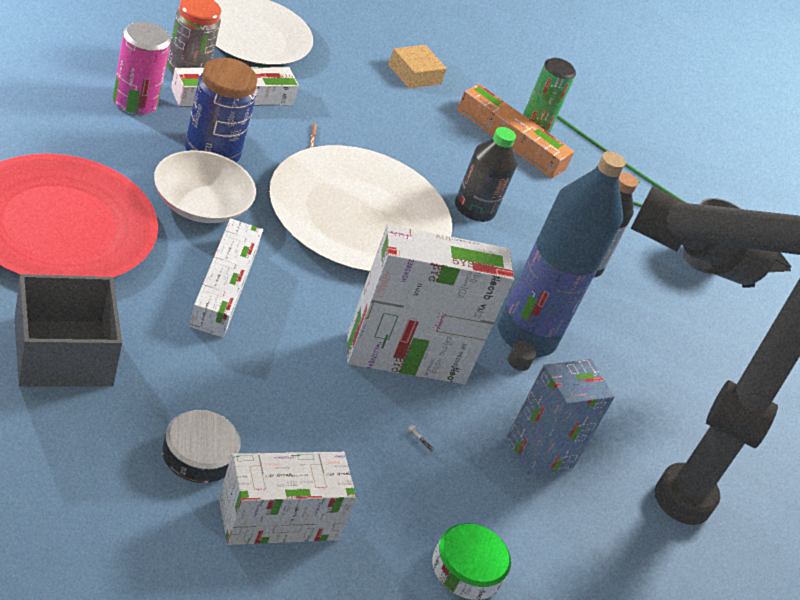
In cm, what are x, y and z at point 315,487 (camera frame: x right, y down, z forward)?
(-9.1, 20.2, 145.4)

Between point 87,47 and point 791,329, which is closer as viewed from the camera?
point 791,329

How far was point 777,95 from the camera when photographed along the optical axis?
252.6cm

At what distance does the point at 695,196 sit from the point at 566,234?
1.962 feet

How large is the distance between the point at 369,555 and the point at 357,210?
59.2 centimetres

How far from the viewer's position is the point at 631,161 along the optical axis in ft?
7.312

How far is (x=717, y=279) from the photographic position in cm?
206.2

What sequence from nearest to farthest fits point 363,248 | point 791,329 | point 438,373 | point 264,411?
point 791,329 → point 264,411 → point 438,373 → point 363,248

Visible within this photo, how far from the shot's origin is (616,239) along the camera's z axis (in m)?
1.933

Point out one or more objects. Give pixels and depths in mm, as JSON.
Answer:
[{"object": "jar", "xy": [222, 108], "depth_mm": 1841}, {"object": "bowl", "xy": [204, 186], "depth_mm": 1876}]

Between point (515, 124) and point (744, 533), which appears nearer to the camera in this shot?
point (744, 533)

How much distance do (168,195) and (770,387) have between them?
2.722ft

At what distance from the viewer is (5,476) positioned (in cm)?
145.1

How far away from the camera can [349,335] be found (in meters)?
1.737

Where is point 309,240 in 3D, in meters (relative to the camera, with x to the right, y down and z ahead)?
(-0.123, -0.081, 1.838)

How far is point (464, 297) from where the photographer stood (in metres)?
1.638

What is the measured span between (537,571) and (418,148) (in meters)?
0.772

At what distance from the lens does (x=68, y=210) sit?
176.6 centimetres
